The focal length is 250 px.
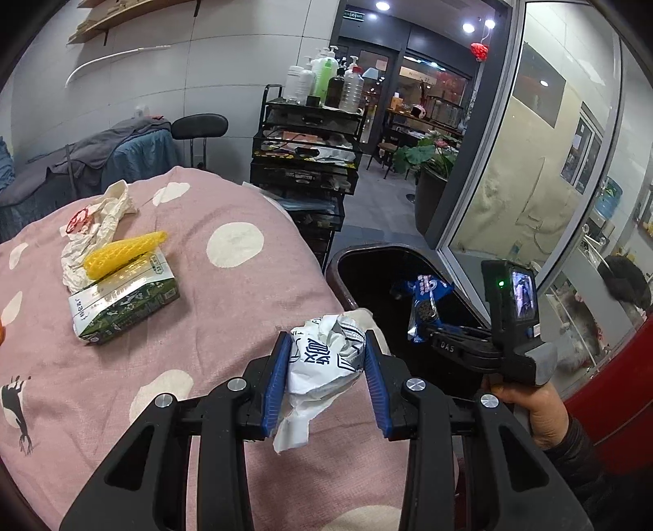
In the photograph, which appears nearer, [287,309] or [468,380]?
[287,309]

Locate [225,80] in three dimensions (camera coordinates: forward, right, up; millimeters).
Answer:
(915, -522, 988)

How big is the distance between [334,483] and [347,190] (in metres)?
0.74

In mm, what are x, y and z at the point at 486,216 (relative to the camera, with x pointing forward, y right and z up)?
(1508, 1142, 411)

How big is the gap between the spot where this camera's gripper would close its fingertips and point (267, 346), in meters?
0.06

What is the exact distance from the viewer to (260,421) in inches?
2.50

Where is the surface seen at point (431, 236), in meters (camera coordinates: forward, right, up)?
(1.761, 0.777, 0.280)

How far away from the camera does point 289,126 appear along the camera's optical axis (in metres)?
0.72

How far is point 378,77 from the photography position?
10.609 ft

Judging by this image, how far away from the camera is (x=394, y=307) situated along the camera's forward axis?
1.715ft

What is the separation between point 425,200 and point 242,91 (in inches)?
64.30

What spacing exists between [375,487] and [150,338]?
0.23 metres

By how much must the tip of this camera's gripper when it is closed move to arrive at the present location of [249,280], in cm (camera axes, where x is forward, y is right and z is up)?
(10.3, -7.5, 2.9)

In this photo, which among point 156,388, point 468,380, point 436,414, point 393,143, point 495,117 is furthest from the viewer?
point 393,143

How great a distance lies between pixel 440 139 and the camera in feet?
6.72

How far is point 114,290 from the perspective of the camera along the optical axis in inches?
6.62

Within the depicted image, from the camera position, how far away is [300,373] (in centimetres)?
10.2

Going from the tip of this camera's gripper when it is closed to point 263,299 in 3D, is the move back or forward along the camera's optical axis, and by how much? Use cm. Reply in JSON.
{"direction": "forward", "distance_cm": 8.5}

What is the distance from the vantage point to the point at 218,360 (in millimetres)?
162

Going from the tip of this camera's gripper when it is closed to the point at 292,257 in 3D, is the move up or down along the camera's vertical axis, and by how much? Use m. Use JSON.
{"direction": "up", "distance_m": 0.052}

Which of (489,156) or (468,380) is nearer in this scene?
(468,380)

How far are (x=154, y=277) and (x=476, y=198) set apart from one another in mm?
1748

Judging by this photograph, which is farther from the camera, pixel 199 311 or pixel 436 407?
pixel 199 311

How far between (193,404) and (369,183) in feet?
10.24

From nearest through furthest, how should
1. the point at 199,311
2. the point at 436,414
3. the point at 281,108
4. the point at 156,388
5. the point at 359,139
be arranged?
1. the point at 436,414
2. the point at 156,388
3. the point at 199,311
4. the point at 281,108
5. the point at 359,139

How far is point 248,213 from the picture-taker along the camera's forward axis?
312 millimetres

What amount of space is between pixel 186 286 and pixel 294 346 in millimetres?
187
